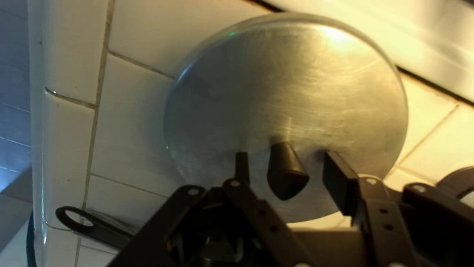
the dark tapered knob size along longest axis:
3.1 cm
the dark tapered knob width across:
2.0 cm
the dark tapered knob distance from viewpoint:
13.9 cm
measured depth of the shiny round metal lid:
14.2 cm
